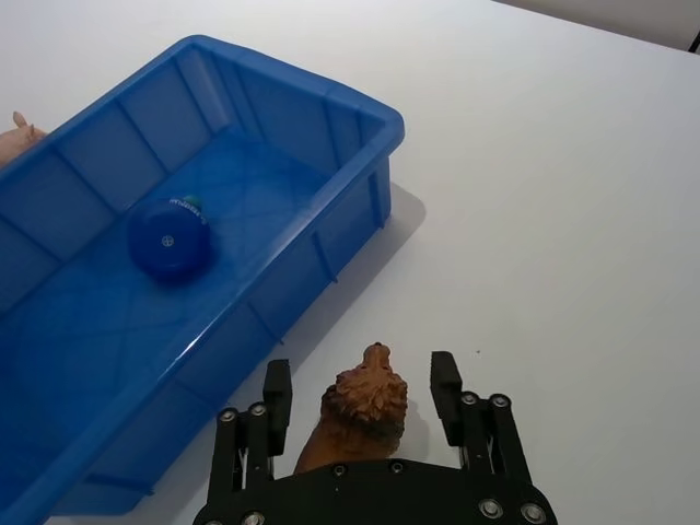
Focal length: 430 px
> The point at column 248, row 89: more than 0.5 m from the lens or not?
No.
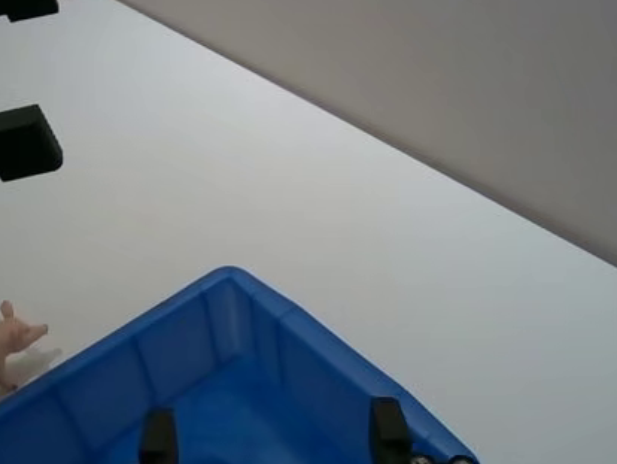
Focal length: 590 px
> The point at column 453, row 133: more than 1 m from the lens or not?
No.
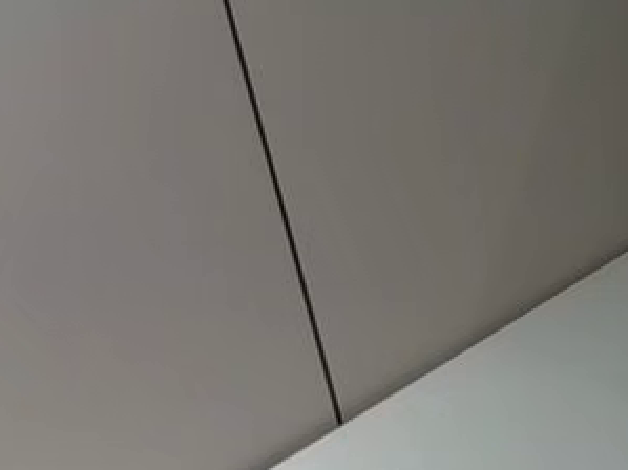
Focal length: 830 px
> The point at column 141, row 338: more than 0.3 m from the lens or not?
Yes.
